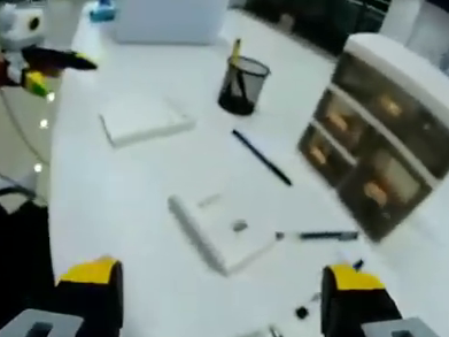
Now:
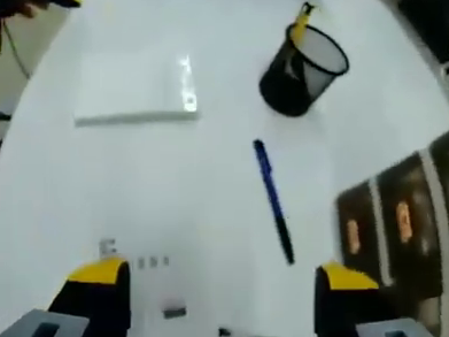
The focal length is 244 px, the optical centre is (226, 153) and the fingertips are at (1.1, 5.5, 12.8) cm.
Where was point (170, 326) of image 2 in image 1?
[241, 238]
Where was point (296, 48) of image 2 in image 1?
[237, 68]
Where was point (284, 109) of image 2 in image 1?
[239, 112]
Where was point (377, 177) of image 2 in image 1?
[313, 117]
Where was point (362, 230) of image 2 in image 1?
[323, 150]
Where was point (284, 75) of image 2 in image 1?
[232, 94]
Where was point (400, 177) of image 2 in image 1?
[326, 109]
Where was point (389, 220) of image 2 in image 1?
[334, 131]
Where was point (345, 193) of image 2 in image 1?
[300, 140]
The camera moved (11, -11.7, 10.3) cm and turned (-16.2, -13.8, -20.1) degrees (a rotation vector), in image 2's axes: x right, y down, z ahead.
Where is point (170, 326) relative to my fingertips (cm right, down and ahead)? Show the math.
Same point in image 1: (241, 238)
Lens distortion: too large to triangulate
Estimated depth ≈ 16.8 cm
Right of the camera ≈ -4.8 cm
Down from the camera ≈ 14.8 cm
From the fingertips = (right, down, depth) - fingertips = (-4.8, 14.8, 16.8) - (1.1, 5.5, 12.8) = (-5.9, 9.3, 4.0) cm
Between the fingers? no
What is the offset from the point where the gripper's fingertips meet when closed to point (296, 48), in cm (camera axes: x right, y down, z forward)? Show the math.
Same point in image 1: (237, 68)
Lens distortion: noticeable, but triangulation still works here
Corrected for the turn = (237, 68) rotated by (16.2, 13.8, 20.1) degrees = (353, -4)
Disparity in x = 353 - 296 = 57 px
Pixels from centre = 353 - 226 = 127 px
Depth = (focal length · move right - pixels from centre · move ahead) / disparity = (244 · 11 - 127 · 10.3) / 57 = (2684 - 1308.1) / 57 = 1375.9 / 57 = 24.1 cm
Right of the camera ≈ 7.7 cm
Down from the camera ≈ -11.4 cm
From the fingertips = (right, down, depth) - fingertips = (7.7, -11.4, 24.1) - (1.1, 5.5, 12.8) = (6.6, -16.9, 11.3) cm
Between the fingers? no
